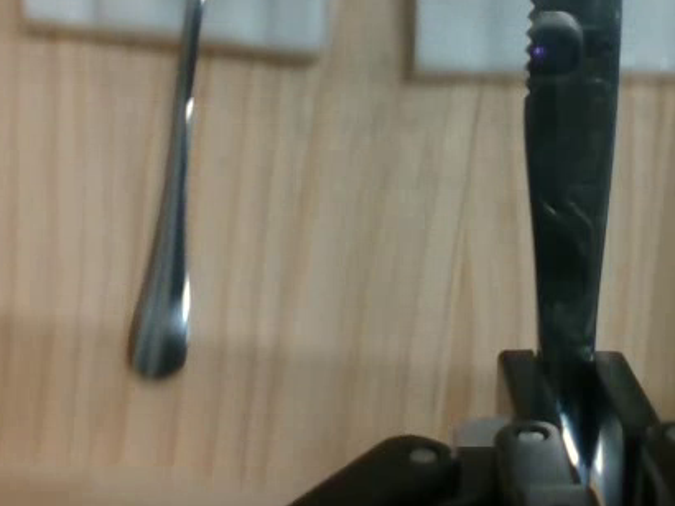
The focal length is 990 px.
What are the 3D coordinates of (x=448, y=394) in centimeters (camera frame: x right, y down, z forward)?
(3.9, 5.0, 34.8)

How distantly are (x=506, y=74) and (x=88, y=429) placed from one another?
0.194 metres

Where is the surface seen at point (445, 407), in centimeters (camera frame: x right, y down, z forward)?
(3.8, 5.4, 34.9)

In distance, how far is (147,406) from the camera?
0.363 m

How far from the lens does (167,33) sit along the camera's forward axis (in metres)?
0.353

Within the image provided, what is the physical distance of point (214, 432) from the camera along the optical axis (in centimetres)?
36.0

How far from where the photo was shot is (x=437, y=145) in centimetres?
34.5

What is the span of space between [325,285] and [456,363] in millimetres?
54

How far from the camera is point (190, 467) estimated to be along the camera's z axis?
36.1 centimetres

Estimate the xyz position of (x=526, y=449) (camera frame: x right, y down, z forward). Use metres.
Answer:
(0.026, 0.027, 0.134)

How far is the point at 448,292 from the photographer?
34.7 centimetres

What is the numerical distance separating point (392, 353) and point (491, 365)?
0.035 meters

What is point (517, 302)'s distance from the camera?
34.4cm

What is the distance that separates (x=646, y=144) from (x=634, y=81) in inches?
0.86

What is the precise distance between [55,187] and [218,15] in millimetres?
85

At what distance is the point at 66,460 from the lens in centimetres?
36.7

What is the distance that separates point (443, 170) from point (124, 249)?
117 mm

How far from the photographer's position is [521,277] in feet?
1.125
